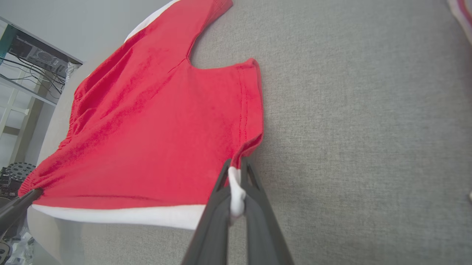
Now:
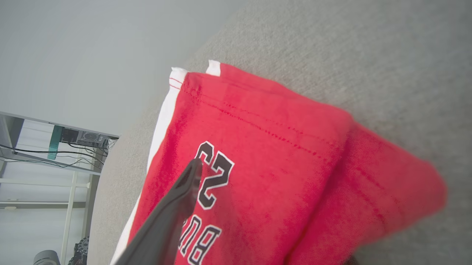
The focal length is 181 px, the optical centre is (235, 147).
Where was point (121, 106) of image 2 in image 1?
[96, 35]
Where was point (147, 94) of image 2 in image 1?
[126, 33]
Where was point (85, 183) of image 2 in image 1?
[23, 108]
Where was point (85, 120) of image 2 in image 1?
[53, 37]
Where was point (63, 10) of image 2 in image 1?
out of view
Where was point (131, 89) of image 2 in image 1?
[112, 23]
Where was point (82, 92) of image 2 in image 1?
[62, 9]
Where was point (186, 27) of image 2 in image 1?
out of view
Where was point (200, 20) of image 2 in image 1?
out of view
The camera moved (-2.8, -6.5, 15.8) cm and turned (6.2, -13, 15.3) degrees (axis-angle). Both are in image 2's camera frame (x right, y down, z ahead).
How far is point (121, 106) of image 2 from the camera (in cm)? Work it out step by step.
In image 1: (96, 35)
Lens distortion: too large to triangulate
Depth ≈ 67.4 cm
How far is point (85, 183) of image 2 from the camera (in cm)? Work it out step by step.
In image 1: (23, 108)
Lens distortion: too large to triangulate
Depth ≈ 184.7 cm
